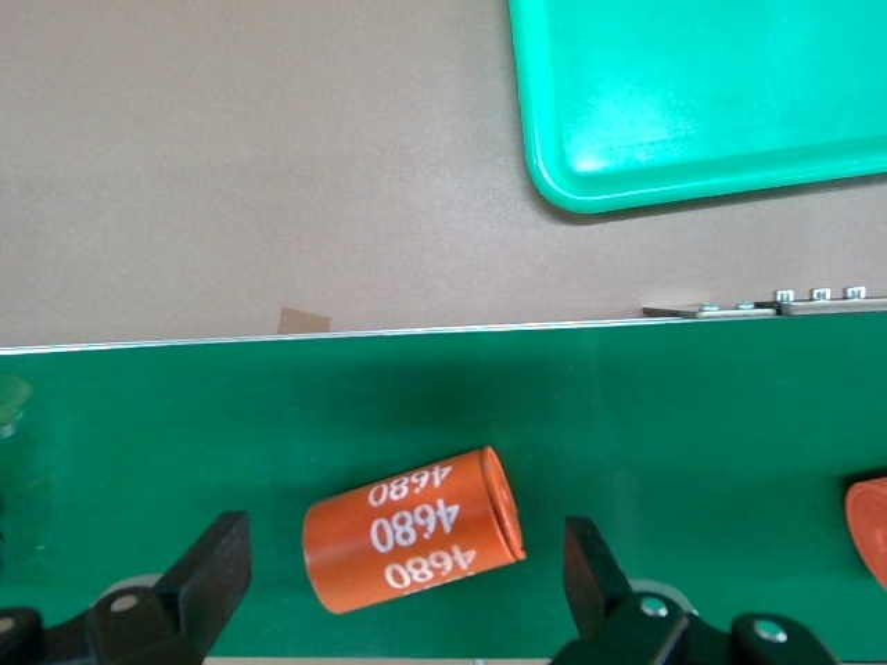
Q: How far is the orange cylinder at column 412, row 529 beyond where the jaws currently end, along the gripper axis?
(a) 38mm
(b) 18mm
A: a
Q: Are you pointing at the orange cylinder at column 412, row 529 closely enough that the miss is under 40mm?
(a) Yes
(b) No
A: a
